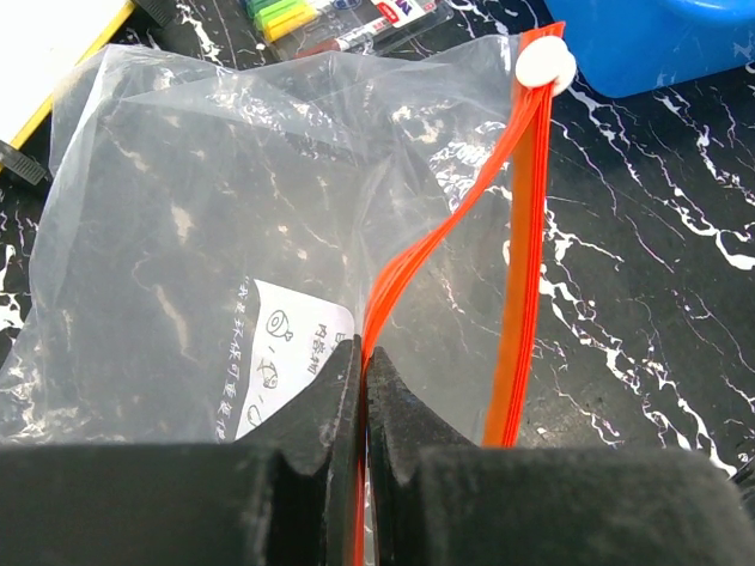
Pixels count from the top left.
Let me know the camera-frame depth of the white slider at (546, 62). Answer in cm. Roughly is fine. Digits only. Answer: 15
